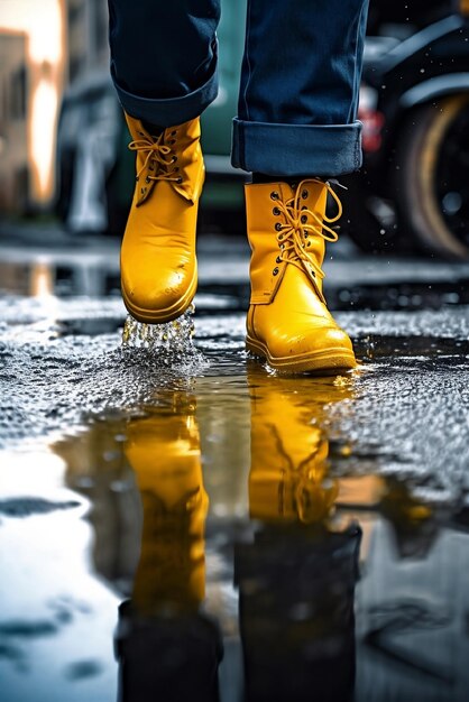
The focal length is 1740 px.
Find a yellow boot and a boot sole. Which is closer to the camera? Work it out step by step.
Yellow boot: at (162, 223), depth ≈ 230.5 cm
Boot sole: at (305, 359), depth ≈ 207.7 cm
Compare the depths: 207.7 < 230.5
Answer: boot sole
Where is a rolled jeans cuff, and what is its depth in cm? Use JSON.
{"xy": [296, 148], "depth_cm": 217.2}
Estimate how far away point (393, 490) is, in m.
1.559
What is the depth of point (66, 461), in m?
1.642
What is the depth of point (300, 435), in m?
1.741
